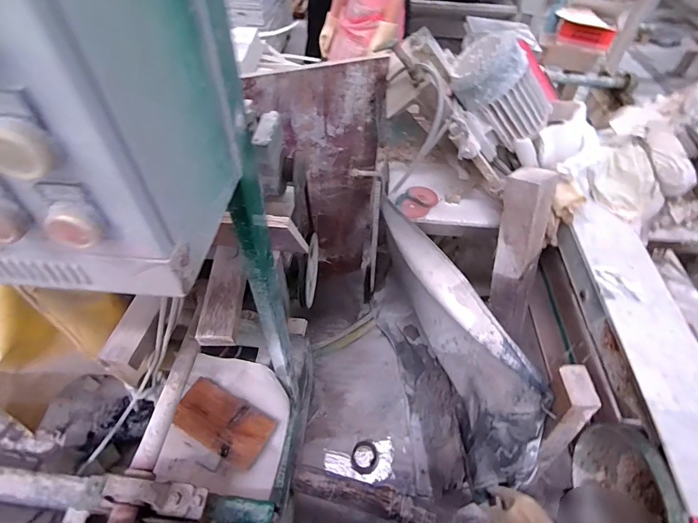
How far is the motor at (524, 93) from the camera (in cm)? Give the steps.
Endpoints: (471, 43), (533, 137)
Physical span ~ 25.6 cm
Apparent span = sqrt((533 - 471)**2 + (137 - 43)**2) = 113 px
Focal length ~ 380 px
Distance from the camera = focal length * physical span / apparent span = 380 * 25.6 / 113 = 86.1 cm
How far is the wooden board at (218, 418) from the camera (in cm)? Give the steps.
Endpoints: (181, 399), (263, 450)
Physical span ~ 23.6 cm
Apparent span = sqrt((263 - 181)**2 + (450 - 399)**2) = 97 px
Distance from the camera = focal length * physical span / apparent span = 380 * 23.6 / 97 = 92.5 cm
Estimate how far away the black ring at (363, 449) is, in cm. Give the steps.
Endpoints: (364, 440), (364, 474)
Physical span ~ 11.6 cm
Apparent span = 474 - 440 = 34 px
Distance from the camera = focal length * physical span / apparent span = 380 * 11.6 / 34 = 129.6 cm
